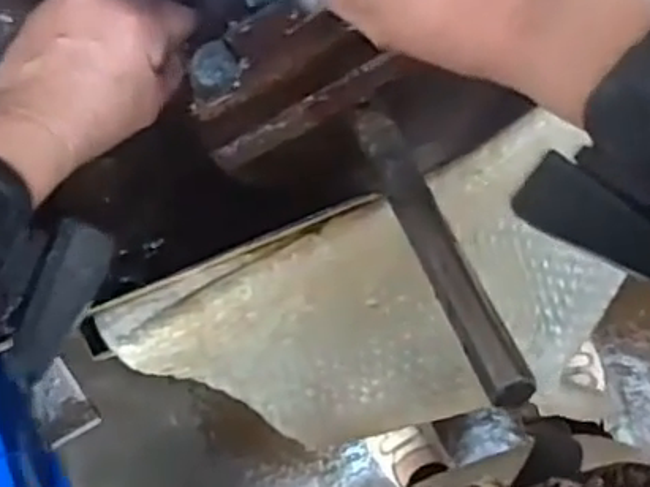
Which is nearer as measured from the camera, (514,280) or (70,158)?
(70,158)

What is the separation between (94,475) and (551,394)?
2.888ft

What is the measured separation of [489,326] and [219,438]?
39.02 inches

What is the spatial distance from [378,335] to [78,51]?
0.271 meters

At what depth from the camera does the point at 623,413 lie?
3.968 ft

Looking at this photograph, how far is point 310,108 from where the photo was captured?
16.91 inches

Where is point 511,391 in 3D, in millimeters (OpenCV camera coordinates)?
(71, 56, 338)

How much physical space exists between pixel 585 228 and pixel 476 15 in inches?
3.70

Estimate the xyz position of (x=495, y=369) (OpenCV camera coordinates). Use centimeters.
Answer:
(6.6, 4.8, 34.2)

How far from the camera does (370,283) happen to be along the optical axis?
55.9cm

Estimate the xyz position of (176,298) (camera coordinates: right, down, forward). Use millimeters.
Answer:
(-89, 33, 535)

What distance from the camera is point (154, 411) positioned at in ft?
4.234

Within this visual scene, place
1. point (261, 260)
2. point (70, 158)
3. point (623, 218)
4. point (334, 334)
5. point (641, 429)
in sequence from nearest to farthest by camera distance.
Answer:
point (623, 218)
point (70, 158)
point (261, 260)
point (334, 334)
point (641, 429)

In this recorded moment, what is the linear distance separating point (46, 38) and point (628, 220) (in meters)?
0.277

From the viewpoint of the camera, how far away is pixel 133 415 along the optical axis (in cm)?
128.9

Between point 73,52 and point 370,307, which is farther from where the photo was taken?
point 370,307

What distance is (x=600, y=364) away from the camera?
1189 millimetres

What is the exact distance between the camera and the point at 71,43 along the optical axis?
0.419m

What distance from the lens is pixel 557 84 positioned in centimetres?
34.6

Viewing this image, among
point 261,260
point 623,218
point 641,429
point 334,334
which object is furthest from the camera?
point 641,429

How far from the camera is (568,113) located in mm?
350
